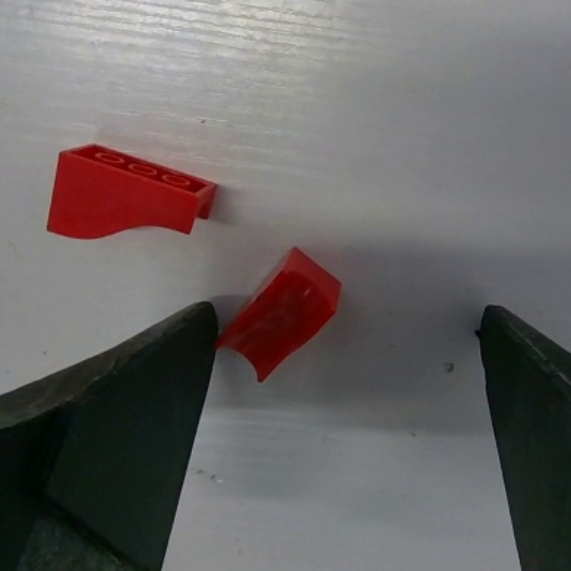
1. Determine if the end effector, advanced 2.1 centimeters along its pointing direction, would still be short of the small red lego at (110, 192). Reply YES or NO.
NO
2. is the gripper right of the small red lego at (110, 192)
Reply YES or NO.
YES
